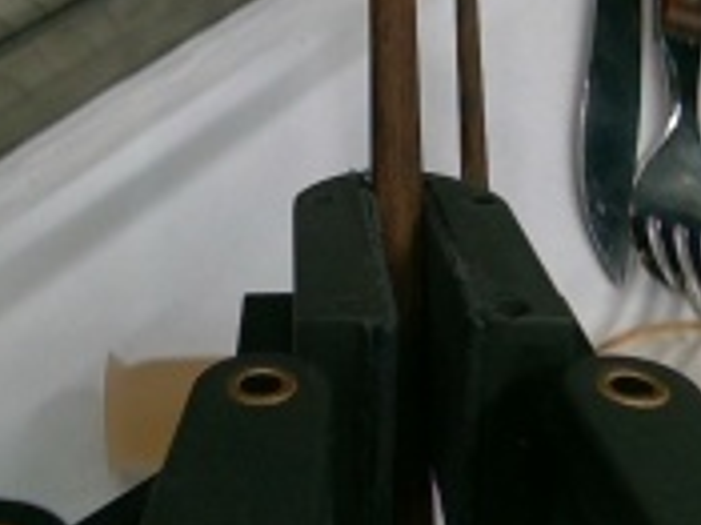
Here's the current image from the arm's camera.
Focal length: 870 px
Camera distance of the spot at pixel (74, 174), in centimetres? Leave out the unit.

19.2

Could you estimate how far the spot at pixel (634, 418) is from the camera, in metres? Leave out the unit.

0.068

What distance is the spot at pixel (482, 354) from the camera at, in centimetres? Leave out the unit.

7.6

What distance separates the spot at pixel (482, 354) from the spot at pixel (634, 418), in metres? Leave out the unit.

0.014

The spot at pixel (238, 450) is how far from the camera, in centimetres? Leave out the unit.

6.4

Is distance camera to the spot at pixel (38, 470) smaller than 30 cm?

yes

